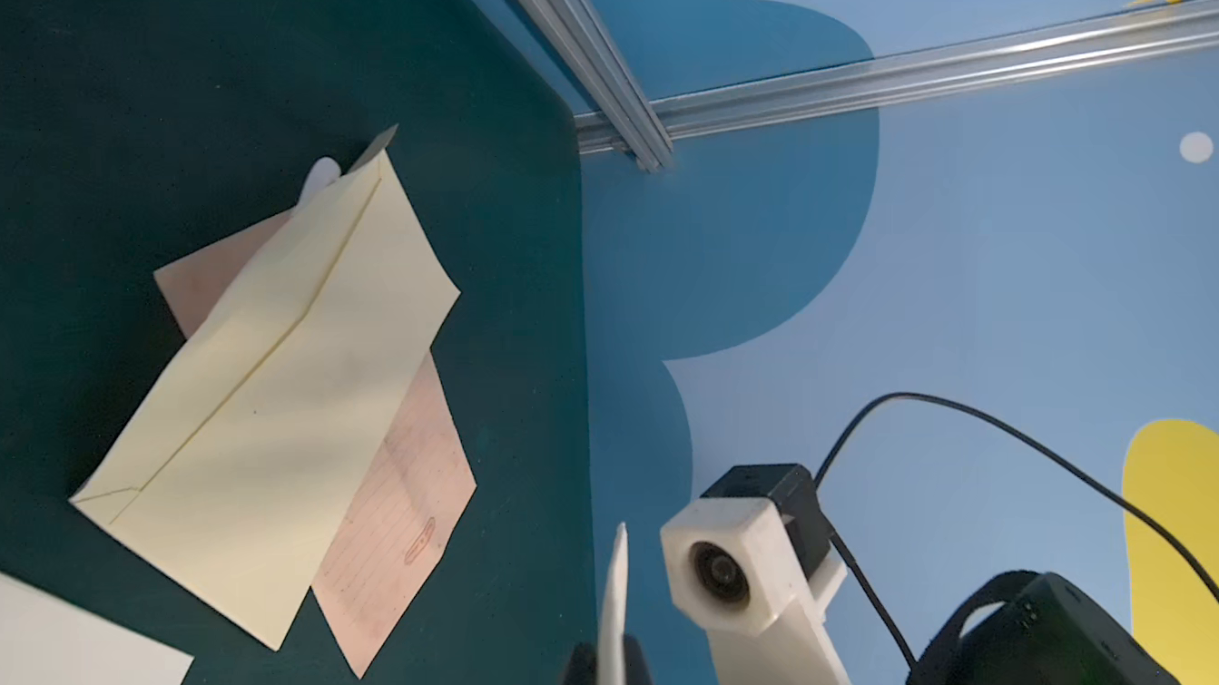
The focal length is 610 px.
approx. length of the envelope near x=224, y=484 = 0.206 m
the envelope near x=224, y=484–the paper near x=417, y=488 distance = 0.129 m
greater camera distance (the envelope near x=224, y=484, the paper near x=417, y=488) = the paper
